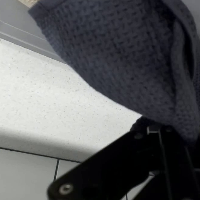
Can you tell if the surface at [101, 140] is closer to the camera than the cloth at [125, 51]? no
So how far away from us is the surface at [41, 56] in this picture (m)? I'd estimate 0.420 m.
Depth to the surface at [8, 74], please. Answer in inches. About 17.7 in from the camera.
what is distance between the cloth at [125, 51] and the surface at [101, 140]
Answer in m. Roughly 0.470 m.
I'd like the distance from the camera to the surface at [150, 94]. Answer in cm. It's about 12.4 cm away.
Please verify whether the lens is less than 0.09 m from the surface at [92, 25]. no
